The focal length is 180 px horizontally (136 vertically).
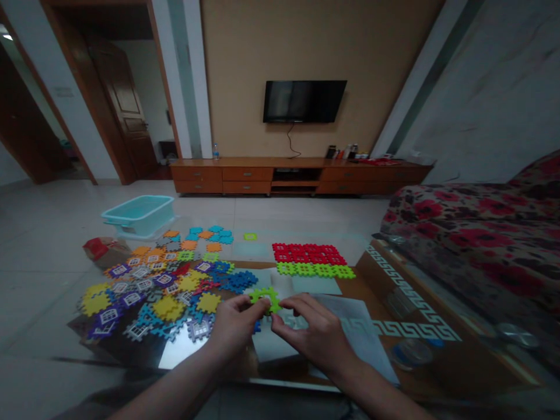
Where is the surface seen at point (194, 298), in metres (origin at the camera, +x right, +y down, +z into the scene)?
(-0.213, 0.295, 0.416)

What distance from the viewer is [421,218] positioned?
45.40 inches

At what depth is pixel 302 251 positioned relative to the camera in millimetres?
667

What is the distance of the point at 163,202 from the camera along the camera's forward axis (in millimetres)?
677

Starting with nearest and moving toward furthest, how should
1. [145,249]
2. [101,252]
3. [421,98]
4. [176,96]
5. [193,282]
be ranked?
[193,282]
[145,249]
[101,252]
[176,96]
[421,98]

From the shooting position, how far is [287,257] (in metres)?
0.62

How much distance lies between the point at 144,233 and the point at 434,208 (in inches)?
54.08

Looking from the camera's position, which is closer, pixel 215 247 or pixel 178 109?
pixel 215 247

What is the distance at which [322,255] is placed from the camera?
657 millimetres

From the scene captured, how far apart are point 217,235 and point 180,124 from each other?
1816 millimetres

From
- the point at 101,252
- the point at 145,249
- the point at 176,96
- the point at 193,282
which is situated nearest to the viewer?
the point at 193,282

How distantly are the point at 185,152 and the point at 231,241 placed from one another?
1828 millimetres

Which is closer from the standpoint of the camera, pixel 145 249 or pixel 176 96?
pixel 145 249

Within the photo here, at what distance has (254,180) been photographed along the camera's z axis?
1.80m

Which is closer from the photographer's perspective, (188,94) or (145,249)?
(145,249)

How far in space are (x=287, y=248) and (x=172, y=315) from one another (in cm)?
42.1

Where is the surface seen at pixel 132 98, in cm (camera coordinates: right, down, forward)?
(-193.8, -197.1, 200.2)

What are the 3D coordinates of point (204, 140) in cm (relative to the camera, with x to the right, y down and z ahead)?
(-81.0, -100.6, 183.0)

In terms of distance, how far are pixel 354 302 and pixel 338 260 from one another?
0.39m

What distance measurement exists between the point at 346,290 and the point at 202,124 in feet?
6.99

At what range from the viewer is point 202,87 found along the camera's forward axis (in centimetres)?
151.4

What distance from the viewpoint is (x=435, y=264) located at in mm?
1123

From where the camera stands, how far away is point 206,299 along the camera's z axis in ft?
1.36
